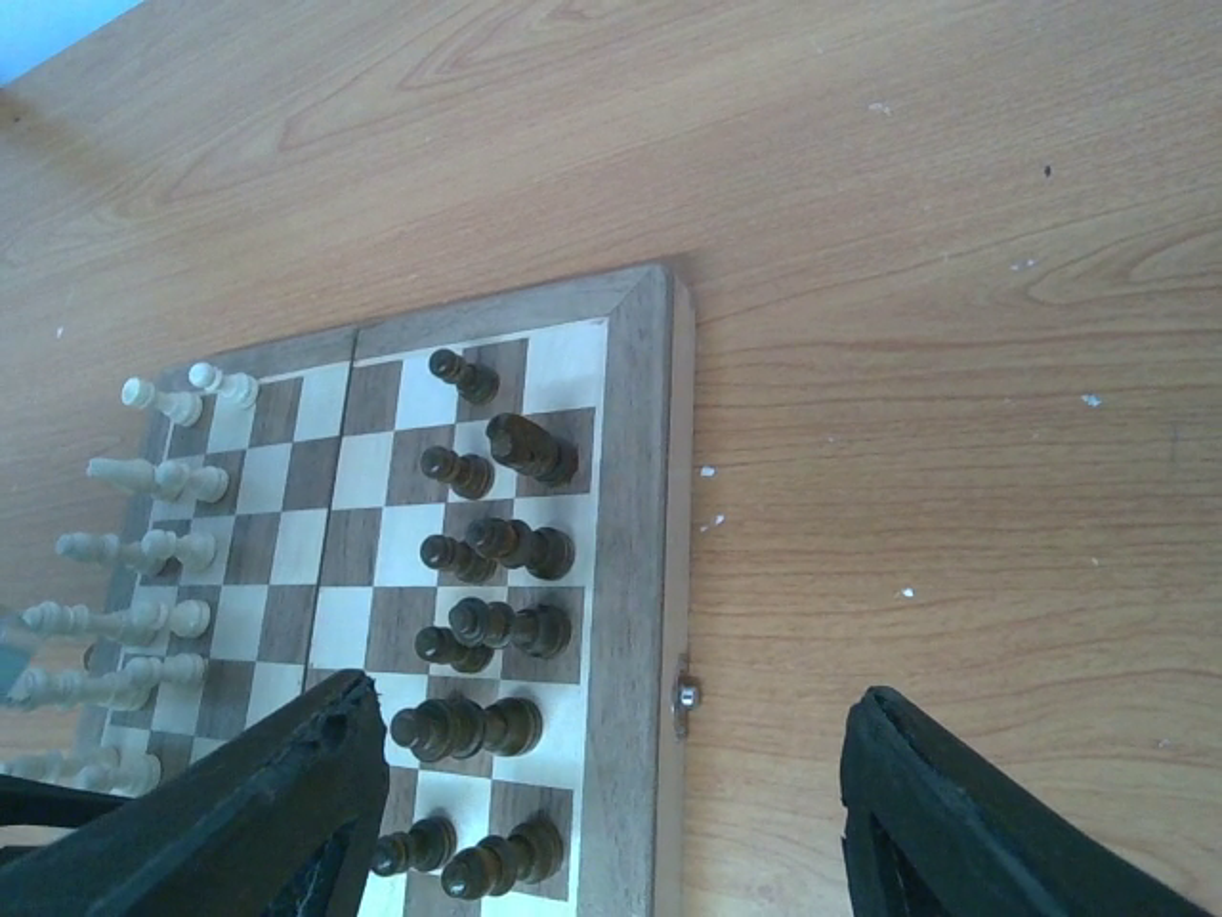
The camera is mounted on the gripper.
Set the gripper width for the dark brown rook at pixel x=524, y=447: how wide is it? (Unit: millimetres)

16

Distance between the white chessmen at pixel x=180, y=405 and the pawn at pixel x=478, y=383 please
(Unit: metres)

0.176

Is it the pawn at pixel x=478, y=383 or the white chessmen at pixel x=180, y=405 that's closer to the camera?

pawn

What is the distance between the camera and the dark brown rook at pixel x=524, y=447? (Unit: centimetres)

23.1

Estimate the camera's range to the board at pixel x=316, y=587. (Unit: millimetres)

293

